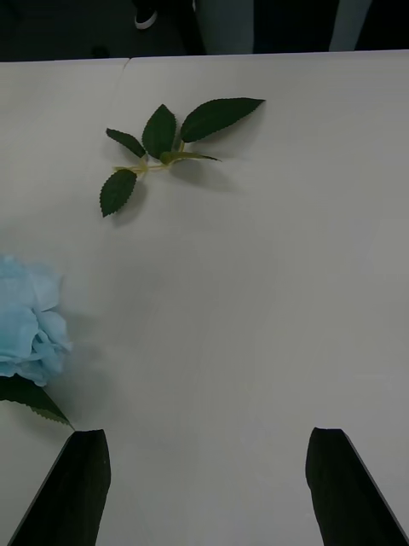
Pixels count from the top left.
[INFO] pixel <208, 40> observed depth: 1280 mm.
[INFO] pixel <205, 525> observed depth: 210 mm.
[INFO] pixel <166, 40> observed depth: 1350 mm.
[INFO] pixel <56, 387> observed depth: 263 mm.
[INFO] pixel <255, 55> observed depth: 296 mm.
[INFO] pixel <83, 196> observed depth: 307 mm.
